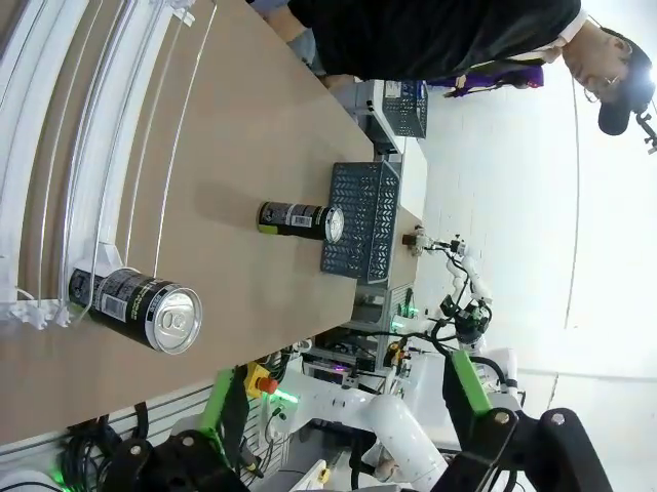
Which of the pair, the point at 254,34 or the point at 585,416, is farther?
the point at 585,416

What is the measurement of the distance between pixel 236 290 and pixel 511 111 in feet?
15.305

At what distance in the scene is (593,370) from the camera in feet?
11.652

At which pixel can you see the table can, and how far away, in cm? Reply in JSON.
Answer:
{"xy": [300, 219], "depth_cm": 59.8}

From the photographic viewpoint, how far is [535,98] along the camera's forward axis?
12.987 ft

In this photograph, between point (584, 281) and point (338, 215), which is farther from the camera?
point (584, 281)

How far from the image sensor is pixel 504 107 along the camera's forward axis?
4146 mm

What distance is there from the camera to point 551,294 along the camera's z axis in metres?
3.883

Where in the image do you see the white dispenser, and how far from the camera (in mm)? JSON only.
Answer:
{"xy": [88, 154], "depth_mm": 308}

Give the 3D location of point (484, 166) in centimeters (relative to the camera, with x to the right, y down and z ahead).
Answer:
(191.5, -106.4, 427.4)

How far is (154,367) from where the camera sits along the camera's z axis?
43.6 centimetres

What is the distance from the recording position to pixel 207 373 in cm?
54.5

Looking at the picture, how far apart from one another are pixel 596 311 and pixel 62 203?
190.62 inches

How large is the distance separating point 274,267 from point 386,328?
206.0 centimetres

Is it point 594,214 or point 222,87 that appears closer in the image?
point 222,87

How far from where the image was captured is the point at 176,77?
0.403 meters

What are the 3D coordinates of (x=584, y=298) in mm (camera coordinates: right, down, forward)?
(3034, 552, 3691)

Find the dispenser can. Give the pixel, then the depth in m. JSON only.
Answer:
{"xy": [138, 306], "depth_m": 0.258}

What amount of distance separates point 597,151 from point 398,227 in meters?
3.167

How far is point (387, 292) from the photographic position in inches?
105.67
